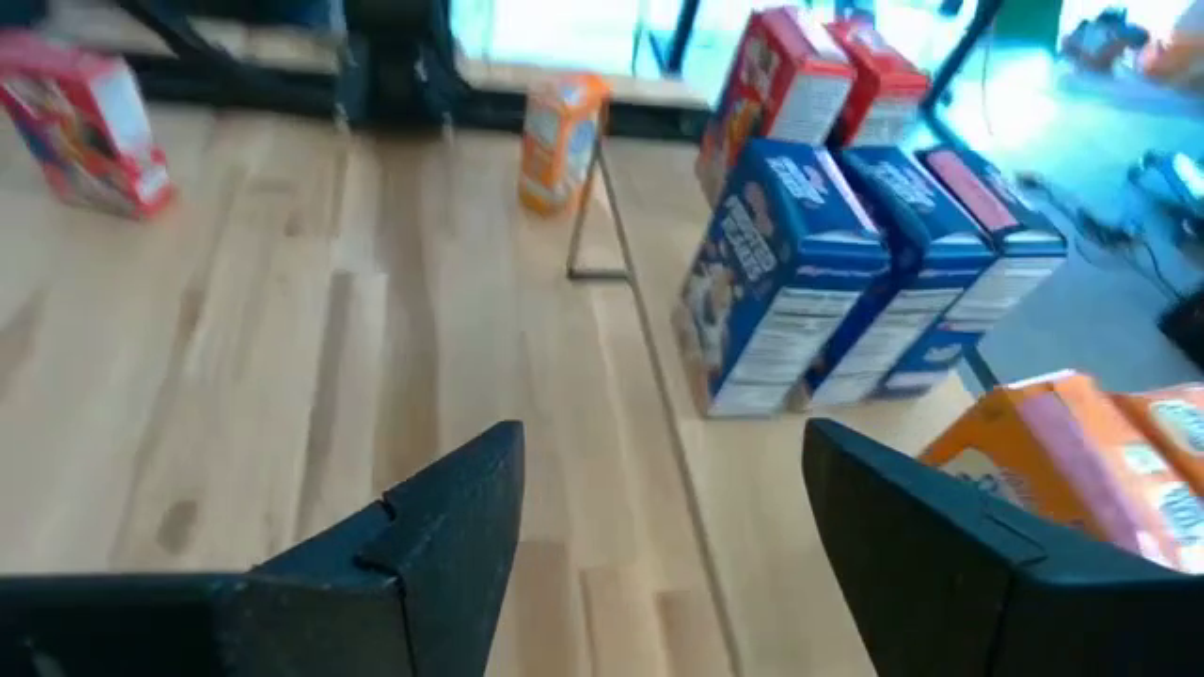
[INFO] nearer to lens (the red box at (68, 87) / the blue box at (792, 256)): blue box
[INFO] the orange box at (567, 102) distance from viewpoint (centimetres): 53.8
[INFO] length estimate for the blue box at (792, 256) (centimetres): 13.0
